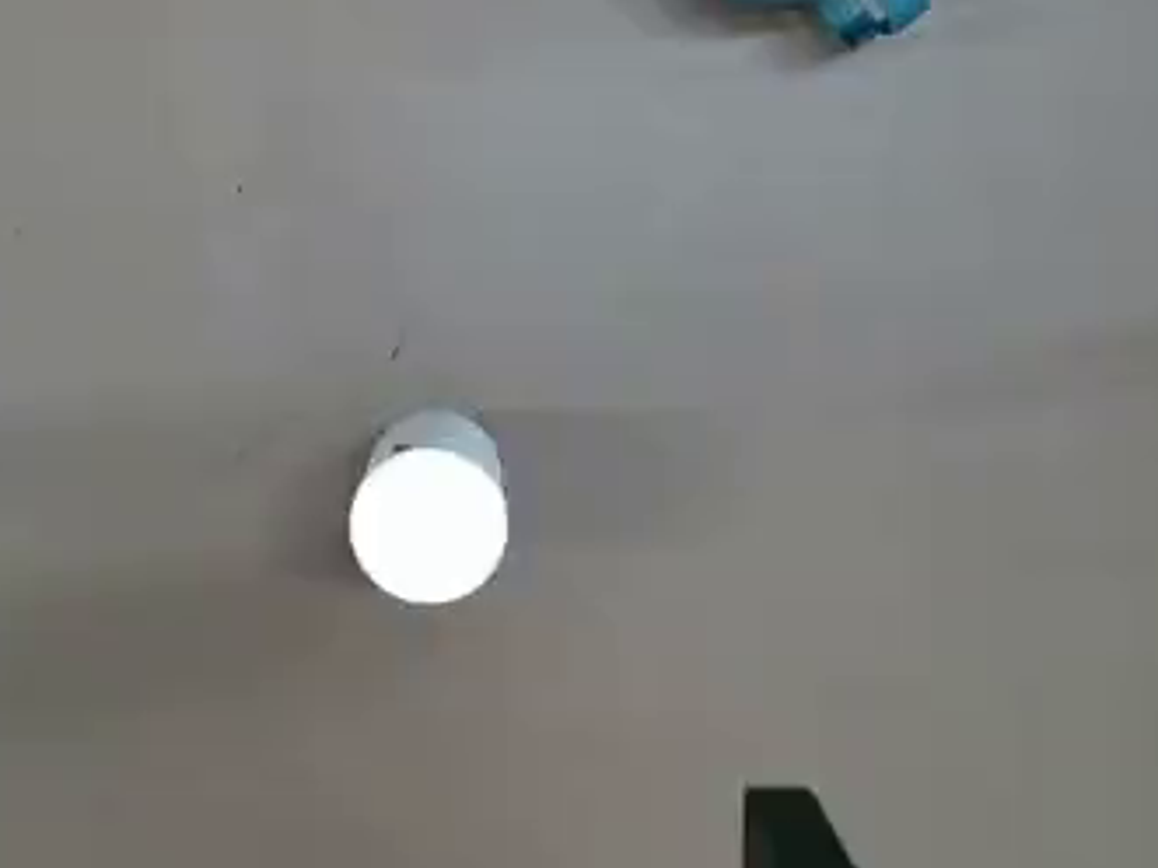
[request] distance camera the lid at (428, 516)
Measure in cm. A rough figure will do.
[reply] 49 cm
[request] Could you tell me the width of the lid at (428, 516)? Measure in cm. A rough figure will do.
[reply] 6 cm
